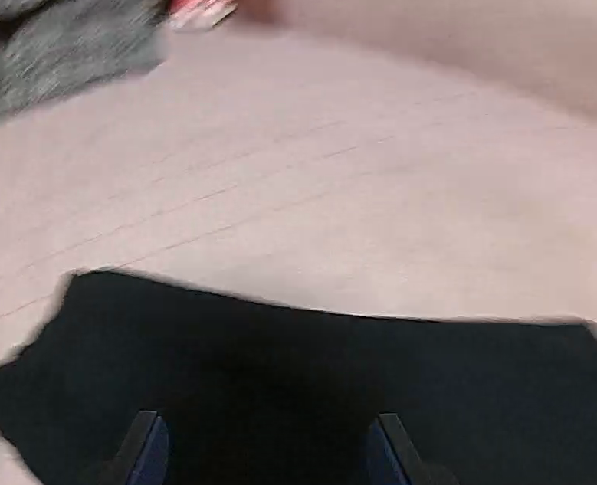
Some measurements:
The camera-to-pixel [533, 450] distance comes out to 202 millimetres.
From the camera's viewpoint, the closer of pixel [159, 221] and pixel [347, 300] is pixel [347, 300].
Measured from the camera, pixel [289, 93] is 417 millimetres away.
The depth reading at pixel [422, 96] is 412 millimetres.
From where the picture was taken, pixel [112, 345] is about 252 millimetres away.
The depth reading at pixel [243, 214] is 322 millimetres.
